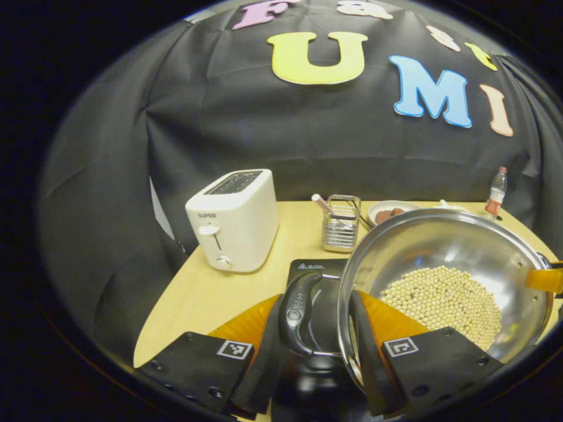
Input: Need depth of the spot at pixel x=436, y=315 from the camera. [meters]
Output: approx. 0.121 meters
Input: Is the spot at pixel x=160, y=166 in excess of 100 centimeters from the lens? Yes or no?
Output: no
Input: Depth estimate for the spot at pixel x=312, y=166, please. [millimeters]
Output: approx. 616 millimeters
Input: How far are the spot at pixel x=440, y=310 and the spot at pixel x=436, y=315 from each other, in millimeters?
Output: approx. 10 millimeters
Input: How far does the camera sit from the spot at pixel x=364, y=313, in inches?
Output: approx. 3.5 inches
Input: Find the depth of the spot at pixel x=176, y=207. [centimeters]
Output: approx. 75.5 centimeters
